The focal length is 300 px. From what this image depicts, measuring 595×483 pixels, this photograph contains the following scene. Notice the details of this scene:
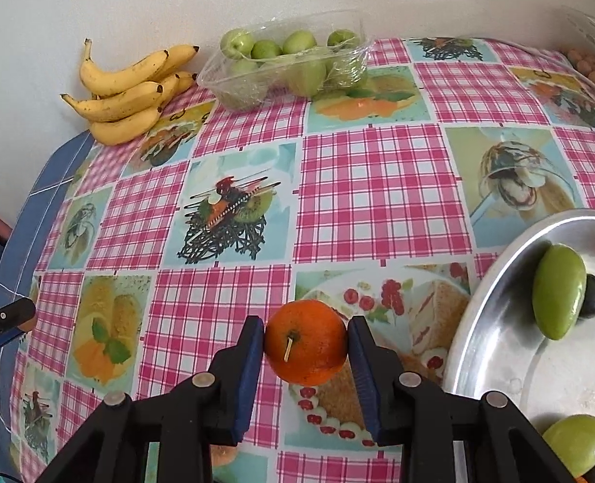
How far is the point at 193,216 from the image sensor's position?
253mm

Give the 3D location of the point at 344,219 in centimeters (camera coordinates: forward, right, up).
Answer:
(20.8, 3.3, 1.6)

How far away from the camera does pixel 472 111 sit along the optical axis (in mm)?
218

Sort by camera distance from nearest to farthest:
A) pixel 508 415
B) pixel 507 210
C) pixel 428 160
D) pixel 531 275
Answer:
pixel 508 415 < pixel 531 275 < pixel 507 210 < pixel 428 160

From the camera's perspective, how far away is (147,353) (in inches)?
7.91

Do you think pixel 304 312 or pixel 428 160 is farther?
pixel 428 160

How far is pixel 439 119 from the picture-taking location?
0.223m

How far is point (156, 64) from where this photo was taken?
32.3 cm

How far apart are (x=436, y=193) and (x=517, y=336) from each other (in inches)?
4.48

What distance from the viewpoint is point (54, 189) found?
42.0cm

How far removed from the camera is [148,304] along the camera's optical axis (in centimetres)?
22.2

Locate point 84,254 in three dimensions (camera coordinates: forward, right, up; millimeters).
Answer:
(284, -251, -13)

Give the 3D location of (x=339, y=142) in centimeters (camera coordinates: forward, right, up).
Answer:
(24.2, 3.6, 8.5)

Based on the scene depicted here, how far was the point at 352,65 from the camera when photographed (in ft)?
0.781

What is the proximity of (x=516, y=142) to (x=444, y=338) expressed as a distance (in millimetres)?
179

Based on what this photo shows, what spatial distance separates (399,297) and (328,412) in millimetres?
81

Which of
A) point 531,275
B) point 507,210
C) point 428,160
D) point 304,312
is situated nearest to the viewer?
point 304,312

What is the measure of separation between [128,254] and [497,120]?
1.210 ft

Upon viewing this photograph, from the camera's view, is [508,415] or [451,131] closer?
[508,415]

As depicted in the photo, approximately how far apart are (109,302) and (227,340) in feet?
0.459

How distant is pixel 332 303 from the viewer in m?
0.181

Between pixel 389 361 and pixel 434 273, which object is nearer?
pixel 389 361

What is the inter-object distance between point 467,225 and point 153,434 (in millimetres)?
204
